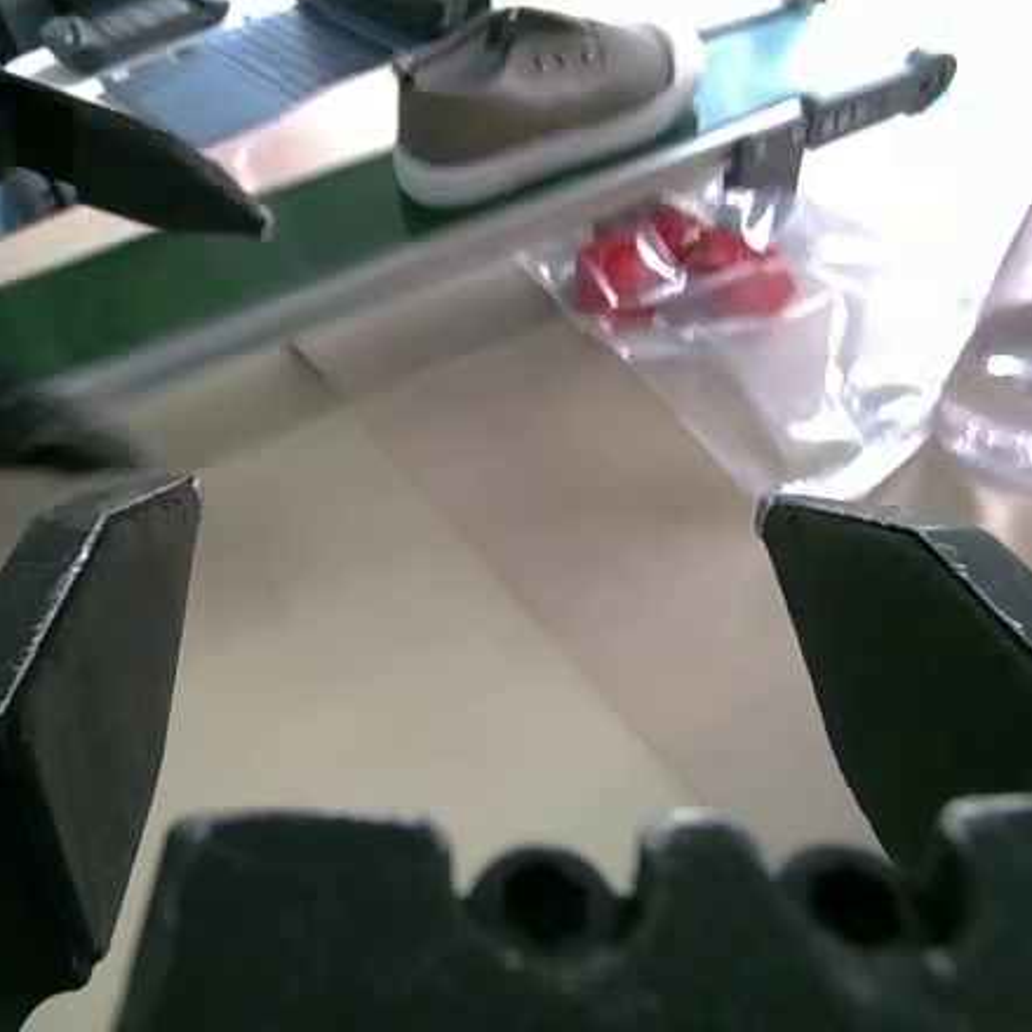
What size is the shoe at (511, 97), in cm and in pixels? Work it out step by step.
Physical size: about 13.5 cm
Edge pixels: (398, 139), (676, 38)
Size in the image = sqrt((676 - 398)^2 + (139 - 38)^2) = 296 px
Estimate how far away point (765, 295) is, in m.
0.422
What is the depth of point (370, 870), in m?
0.048
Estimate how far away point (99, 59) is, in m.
0.880
